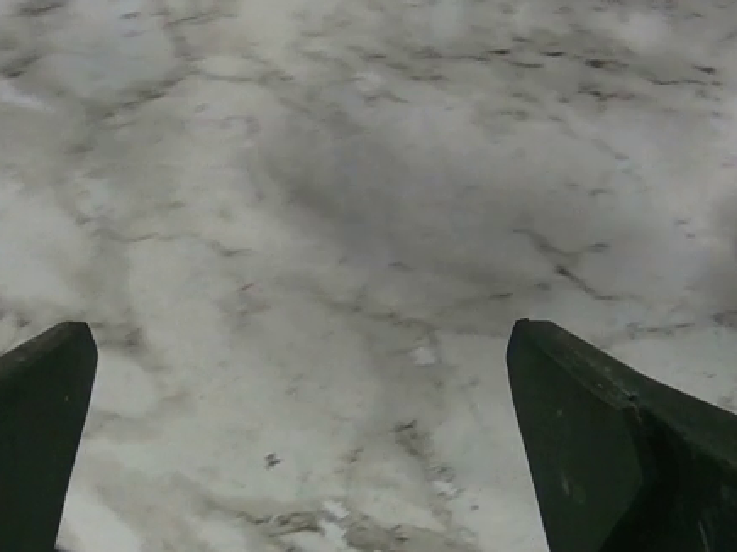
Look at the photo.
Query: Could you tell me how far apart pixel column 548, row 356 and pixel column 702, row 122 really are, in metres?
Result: 0.066 m
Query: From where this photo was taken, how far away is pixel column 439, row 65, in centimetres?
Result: 16.2 cm
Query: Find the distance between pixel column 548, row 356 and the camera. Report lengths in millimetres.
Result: 128 mm
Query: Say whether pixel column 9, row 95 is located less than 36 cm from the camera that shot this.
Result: yes
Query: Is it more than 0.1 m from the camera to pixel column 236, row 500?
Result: yes
